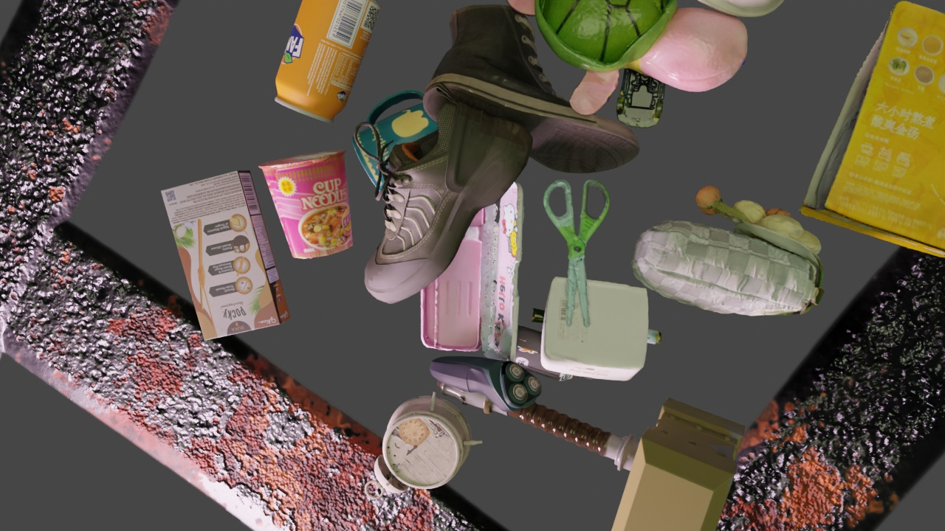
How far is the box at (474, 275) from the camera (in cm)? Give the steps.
Opposite edges: (514, 182), (504, 360)
True size across the view ~ 19.9 cm
Size in the image = sqrt((514 - 504)**2 + (360 - 182)**2) = 178 px
Focal length ~ 680 px
Depth = focal length * true size / size in the image = 680 * 19.9 / 178 = 76.0 cm
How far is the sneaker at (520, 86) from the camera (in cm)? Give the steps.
Opposite edges: (436, 66), (639, 151)
True size across the view ~ 22.8 cm
Size in the image = sqrt((639 - 436)**2 + (151 - 66)**2) = 220 px
Depth = focal length * true size / size in the image = 680 * 22.8 / 220 = 70.5 cm
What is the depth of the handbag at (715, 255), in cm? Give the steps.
Opposite edges: (659, 223), (805, 312)
True size across the view ~ 17.5 cm
Size in the image = sqrt((805 - 659)**2 + (312 - 223)**2) = 171 px
Depth = focal length * true size / size in the image = 680 * 17.5 / 171 = 69.6 cm
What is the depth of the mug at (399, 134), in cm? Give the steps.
Opposite edges: (423, 93), (359, 161)
True size across the view ~ 10.2 cm
Size in the image = sqrt((423 - 359)**2 + (161 - 93)**2) = 93 px
Depth = focal length * true size / size in the image = 680 * 10.2 / 93 = 74.6 cm
